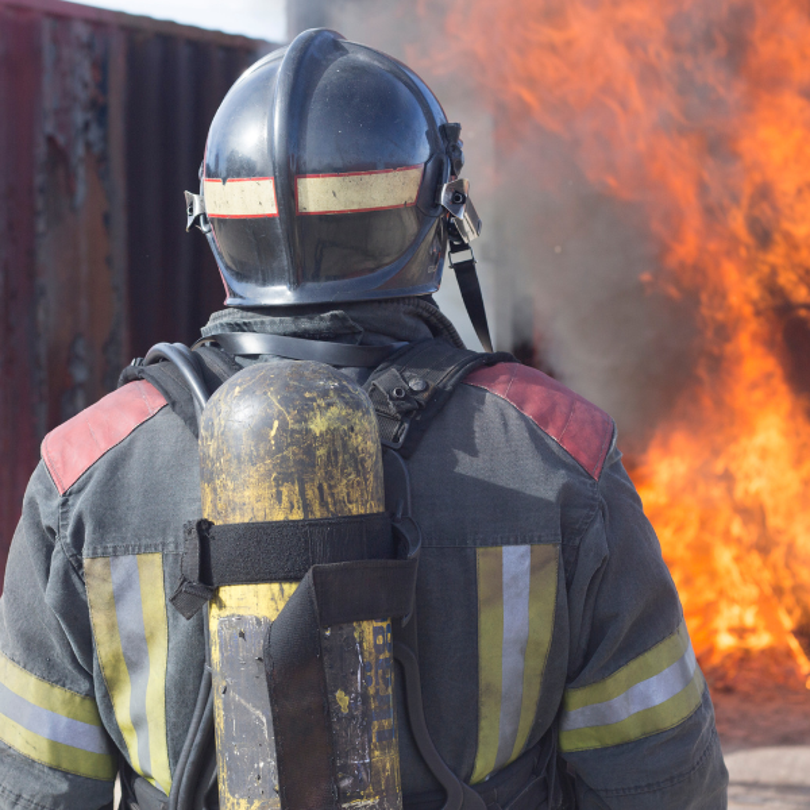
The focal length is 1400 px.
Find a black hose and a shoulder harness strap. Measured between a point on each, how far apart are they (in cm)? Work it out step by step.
Black hose: at (182, 369), depth ≈ 135.4 cm
Shoulder harness strap: at (420, 388), depth ≈ 134.1 cm
Offset in the image plane ≈ 23.1 cm
Depth offset = 135.4 - 134.1 = 1.3 cm
Total distance = sqrt(offset in the image plane^2 + depth offset^2) = sqrt(23.1^2 + 1.3^2) = 23.1 cm
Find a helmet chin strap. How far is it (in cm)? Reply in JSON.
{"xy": [461, 245], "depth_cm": 163.2}
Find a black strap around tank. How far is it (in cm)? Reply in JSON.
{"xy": [274, 551], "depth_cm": 118.8}
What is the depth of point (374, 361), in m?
1.406
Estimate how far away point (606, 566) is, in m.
1.366
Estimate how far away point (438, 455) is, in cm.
133.8
